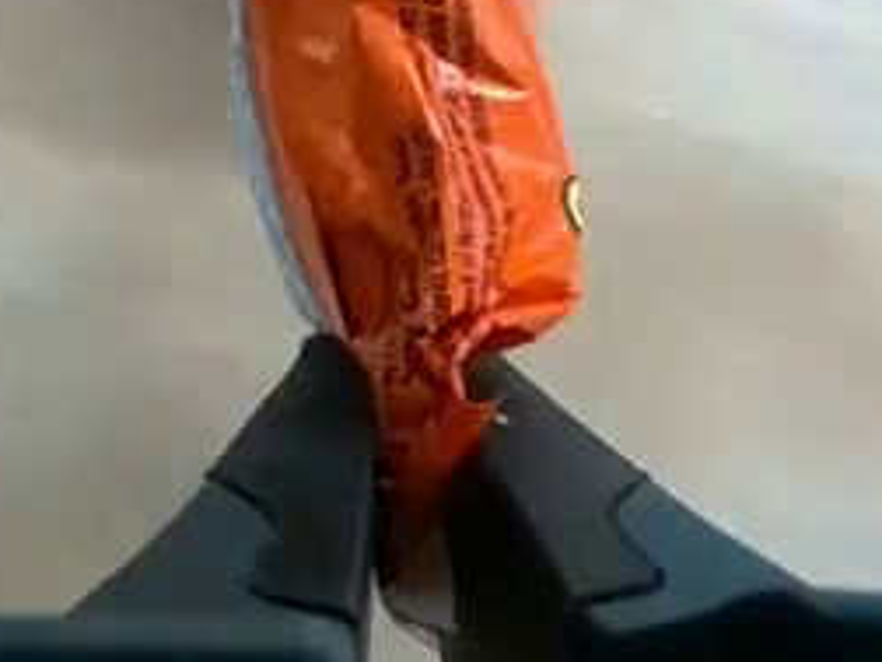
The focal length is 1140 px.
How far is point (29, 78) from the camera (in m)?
0.141
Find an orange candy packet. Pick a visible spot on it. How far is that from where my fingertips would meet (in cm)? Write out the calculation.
Where the fingertips would meet: pixel (395, 397), depth: about 11.0 cm
Orange candy packet: pixel (404, 134), depth: about 8.8 cm
Ahead = object depth - fingertip depth = 8.8 - 11.0 = -2.2 cm
Right of the fingertips: about -0.1 cm
Down from the fingertips: about -2.4 cm
Total distance = sqrt(ahead^2 + right^2 + down^2) = sqrt((-2.2)^2 + (-0.1)^2 + (-2.4)^2) = 3.3 cm
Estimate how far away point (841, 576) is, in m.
0.141
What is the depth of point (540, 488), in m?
0.073
